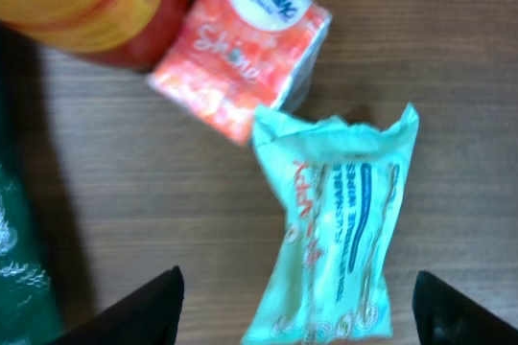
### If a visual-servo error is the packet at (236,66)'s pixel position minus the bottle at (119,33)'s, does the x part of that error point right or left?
right

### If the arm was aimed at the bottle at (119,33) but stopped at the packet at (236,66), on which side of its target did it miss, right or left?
right

